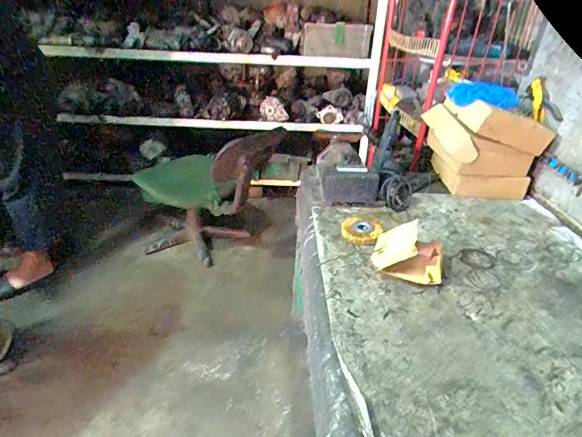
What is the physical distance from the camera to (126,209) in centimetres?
191.5

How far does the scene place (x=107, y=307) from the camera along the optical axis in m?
1.59

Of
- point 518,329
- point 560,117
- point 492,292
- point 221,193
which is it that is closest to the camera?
point 518,329

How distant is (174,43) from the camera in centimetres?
207.3

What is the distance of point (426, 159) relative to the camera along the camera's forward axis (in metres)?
1.43

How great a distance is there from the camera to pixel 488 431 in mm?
560

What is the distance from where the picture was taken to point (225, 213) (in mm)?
1845

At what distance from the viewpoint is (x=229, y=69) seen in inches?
81.09

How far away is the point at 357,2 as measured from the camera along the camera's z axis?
6.615 feet

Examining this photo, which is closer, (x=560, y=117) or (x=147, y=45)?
(x=560, y=117)

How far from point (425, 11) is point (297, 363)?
142.5cm

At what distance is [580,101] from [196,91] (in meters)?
1.71

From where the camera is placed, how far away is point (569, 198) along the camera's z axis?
3.441 feet

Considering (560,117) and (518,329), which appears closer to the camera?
(518,329)

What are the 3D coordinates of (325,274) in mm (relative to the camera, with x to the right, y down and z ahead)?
(73, 121, 849)

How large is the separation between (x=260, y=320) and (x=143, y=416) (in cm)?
52.7

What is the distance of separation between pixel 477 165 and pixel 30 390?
1.52m

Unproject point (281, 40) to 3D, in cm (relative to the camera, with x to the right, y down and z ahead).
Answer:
(-4.9, -87.9, 195.3)

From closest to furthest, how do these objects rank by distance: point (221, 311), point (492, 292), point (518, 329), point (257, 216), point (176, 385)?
point (518, 329) → point (492, 292) → point (176, 385) → point (221, 311) → point (257, 216)

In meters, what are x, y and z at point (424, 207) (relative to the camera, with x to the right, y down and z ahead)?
(0.373, -0.031, 1.106)

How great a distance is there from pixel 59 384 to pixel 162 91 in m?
1.37

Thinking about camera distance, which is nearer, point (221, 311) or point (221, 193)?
point (221, 311)

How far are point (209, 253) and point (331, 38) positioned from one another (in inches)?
46.80
